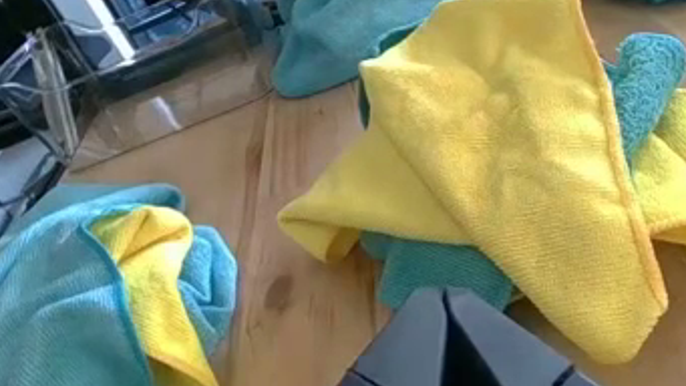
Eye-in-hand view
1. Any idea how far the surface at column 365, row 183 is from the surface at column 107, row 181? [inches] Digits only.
14
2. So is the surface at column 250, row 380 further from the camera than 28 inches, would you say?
No.
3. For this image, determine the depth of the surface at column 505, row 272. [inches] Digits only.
10
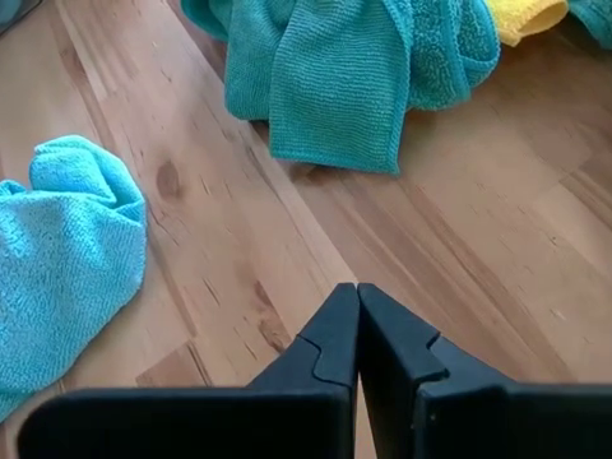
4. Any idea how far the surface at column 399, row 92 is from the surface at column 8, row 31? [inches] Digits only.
16
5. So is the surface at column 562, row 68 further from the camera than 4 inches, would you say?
Yes.
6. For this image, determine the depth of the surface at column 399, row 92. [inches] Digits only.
8
